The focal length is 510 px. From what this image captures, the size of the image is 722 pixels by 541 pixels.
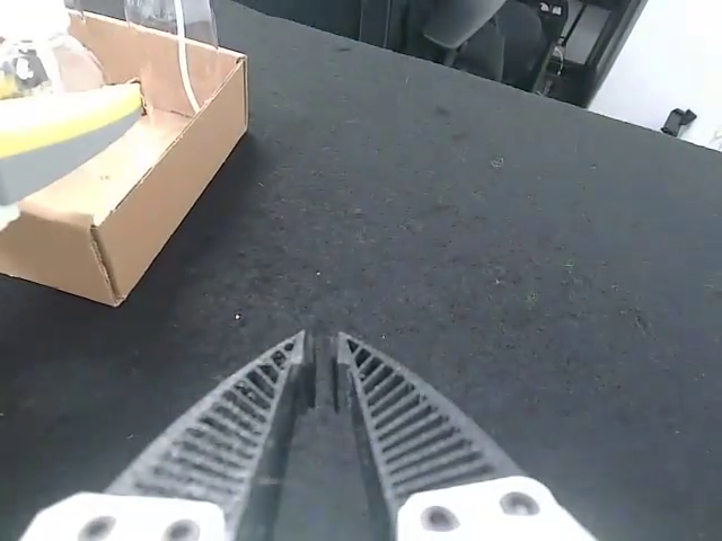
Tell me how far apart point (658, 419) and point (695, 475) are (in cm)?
2.5

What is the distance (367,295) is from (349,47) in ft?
0.756

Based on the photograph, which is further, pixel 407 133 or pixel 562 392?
pixel 407 133

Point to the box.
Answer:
[170, 148]

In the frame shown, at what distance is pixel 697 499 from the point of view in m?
0.204

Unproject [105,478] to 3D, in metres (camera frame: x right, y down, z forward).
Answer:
(-0.094, 0.074, 0.182)

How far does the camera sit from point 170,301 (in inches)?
8.93

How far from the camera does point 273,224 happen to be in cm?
26.5

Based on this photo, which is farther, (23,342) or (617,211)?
(617,211)

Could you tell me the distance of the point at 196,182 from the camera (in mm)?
267

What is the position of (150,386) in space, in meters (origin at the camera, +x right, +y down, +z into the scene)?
(-0.087, 0.046, 0.202)

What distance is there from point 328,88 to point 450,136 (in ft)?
0.294

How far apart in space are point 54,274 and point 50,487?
8.9 cm

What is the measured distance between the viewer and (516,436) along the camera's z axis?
8.28 inches

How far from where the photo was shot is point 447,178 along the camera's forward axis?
30.6 centimetres

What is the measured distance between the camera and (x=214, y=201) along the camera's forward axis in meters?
0.270

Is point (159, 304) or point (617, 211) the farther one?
point (617, 211)

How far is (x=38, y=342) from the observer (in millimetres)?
206
